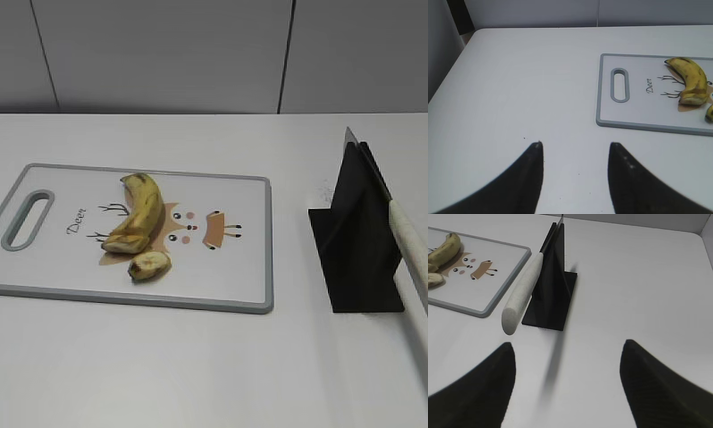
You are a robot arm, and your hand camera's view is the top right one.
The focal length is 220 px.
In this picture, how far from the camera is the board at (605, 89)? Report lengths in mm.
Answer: 495
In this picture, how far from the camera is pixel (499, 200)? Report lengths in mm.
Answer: 67
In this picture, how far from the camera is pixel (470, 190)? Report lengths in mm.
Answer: 357
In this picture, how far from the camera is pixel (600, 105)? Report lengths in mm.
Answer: 462
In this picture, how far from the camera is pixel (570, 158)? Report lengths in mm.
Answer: 384
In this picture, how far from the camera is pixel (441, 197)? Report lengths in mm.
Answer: 352
